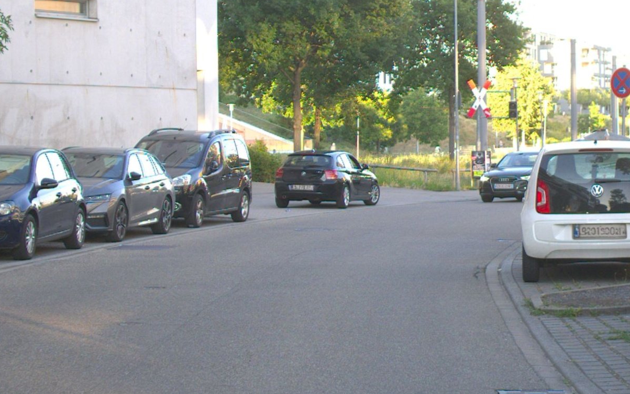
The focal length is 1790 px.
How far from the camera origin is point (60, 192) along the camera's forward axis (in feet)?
79.7

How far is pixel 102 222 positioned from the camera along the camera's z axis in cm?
2642

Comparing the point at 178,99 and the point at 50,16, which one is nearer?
the point at 50,16

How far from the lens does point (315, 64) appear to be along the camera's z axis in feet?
224

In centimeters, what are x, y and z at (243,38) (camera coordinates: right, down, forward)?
(-264, -585, 6675)

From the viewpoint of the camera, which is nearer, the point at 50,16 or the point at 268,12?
the point at 50,16

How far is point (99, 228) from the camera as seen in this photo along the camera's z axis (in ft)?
85.9

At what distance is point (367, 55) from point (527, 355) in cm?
5393

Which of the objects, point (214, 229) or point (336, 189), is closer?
point (214, 229)

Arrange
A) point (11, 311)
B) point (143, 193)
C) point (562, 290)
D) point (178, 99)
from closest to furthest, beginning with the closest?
point (11, 311) → point (562, 290) → point (143, 193) → point (178, 99)

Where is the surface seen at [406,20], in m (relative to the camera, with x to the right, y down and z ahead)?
(3.88, -7.42, 75.97)

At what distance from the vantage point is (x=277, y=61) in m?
65.1

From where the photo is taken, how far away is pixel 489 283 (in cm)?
1947

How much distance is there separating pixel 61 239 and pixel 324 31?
46867 mm

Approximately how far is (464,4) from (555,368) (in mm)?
66721

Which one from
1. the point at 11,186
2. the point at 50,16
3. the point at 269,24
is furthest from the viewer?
the point at 269,24

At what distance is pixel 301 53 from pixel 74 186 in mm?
41381

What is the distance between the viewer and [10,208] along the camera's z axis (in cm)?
2308

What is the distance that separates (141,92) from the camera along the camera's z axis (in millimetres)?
41388

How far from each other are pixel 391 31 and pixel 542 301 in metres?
52.0

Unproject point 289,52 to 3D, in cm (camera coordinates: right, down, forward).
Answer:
(-91, -522, 6537)

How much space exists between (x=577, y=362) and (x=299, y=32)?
53.7m

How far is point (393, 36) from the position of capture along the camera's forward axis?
6846 cm
